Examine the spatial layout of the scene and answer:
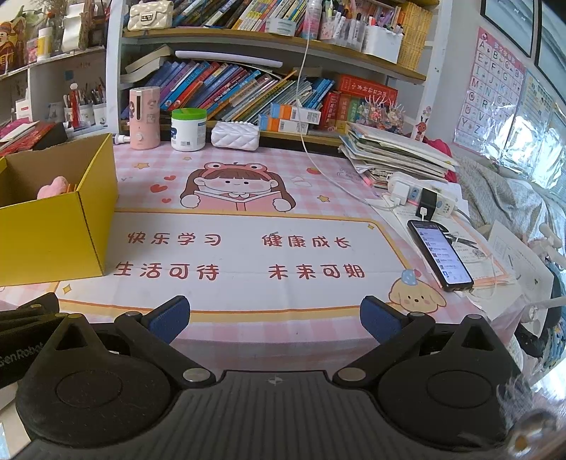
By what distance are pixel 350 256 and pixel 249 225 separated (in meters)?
0.161

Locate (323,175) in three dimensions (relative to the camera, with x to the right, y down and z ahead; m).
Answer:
(0.119, -0.147, 0.627)

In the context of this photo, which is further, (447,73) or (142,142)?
(447,73)

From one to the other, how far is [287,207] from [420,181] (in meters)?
0.339

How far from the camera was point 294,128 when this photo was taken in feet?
2.433

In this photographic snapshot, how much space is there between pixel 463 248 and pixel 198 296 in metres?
0.487

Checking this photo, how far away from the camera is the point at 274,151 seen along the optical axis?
0.712 meters

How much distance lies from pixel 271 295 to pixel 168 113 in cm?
68.5

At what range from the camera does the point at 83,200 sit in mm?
223

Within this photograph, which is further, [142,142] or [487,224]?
[487,224]

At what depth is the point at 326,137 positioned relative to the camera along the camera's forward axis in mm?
771

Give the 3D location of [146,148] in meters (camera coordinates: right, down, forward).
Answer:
(-0.338, -0.231, 0.613)

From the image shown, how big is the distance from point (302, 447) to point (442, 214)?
626mm

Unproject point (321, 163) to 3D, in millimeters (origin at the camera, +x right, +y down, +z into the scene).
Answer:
(127, -197, 693)

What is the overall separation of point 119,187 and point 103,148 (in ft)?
0.497

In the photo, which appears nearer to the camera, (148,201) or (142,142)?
(148,201)

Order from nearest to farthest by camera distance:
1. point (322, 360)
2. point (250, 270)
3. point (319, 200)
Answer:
point (322, 360)
point (250, 270)
point (319, 200)

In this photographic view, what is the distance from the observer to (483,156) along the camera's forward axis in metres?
1.118

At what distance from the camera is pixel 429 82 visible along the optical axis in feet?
2.049

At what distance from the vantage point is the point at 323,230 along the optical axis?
0.432 m

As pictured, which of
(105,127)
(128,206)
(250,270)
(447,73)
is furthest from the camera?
(447,73)

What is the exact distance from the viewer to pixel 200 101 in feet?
2.329

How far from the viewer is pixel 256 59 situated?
2.097 feet
